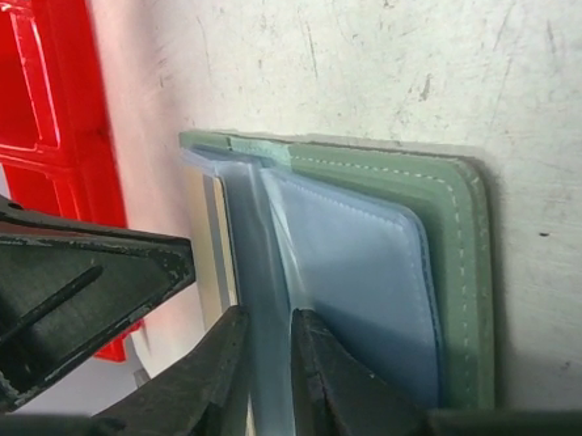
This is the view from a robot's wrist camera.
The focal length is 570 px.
Depth to the spot at pixel (566,422), please. Use cm.
I'd estimate 3 cm.
depth of the spot at pixel (382,85)
Use cm.
I'd estimate 10 cm.
Compute the depth of the spot at pixel (173,228) in camera coordinates. Use cm.
The depth is 30 cm.
What's the depth of the spot at pixel (403,401) in this frame? Use cm.
About 8 cm from the camera.
Which one's further back, the spot at pixel (53,84) or the spot at pixel (348,291)?
It's the spot at pixel (53,84).
